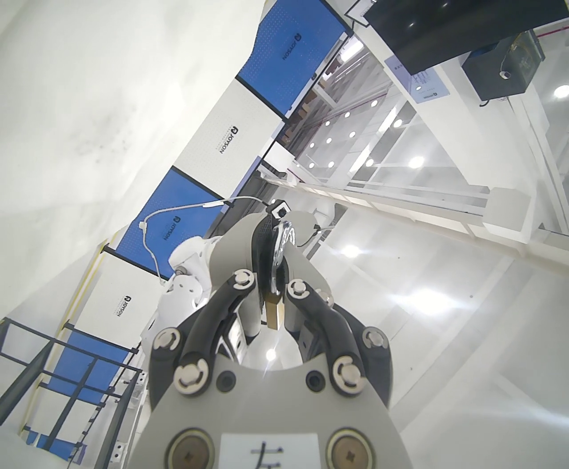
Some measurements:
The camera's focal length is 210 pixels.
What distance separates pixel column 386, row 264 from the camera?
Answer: 6.919 metres.
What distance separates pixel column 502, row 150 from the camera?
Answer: 2.743 metres.
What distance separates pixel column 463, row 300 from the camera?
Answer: 5.019 metres.
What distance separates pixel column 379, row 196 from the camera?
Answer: 7.390 metres.
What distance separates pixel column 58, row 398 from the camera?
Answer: 3.657 metres.
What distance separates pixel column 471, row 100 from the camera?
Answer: 2.510 metres.
